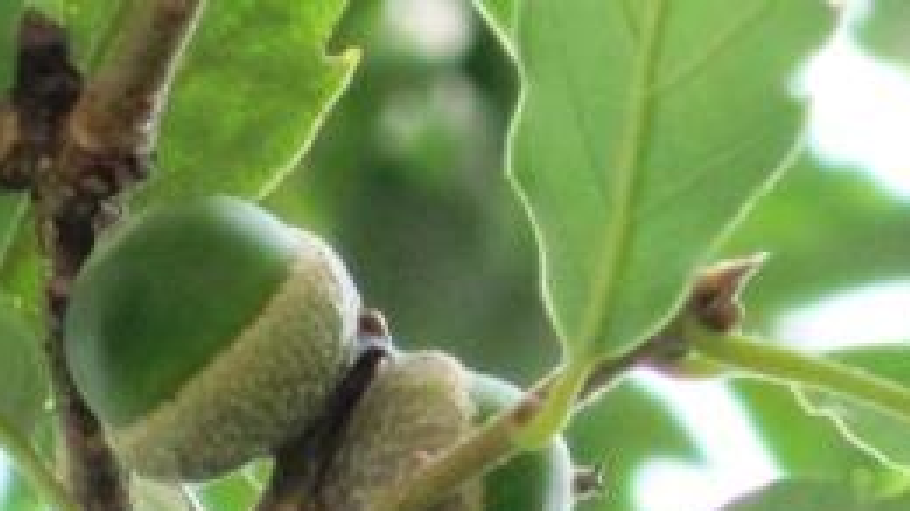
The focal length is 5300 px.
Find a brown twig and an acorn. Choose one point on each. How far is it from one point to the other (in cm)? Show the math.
Brown twig: pixel (488, 453), depth ~ 31.4 cm
Acorn: pixel (208, 337), depth ~ 33.5 cm
Offset in the image plane ~ 1.9 cm
Depth offset = 33.5 - 31.4 = 2.1 cm
Total distance = sqrt(offset in the image plane**2 + depth offset**2) = sqrt(1.9**2 + 2.1**2) = 2.8 cm
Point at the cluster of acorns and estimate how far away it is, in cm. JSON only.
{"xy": [264, 379], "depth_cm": 33.2}
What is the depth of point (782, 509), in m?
0.31
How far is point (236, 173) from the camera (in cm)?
36.5
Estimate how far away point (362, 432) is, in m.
0.33
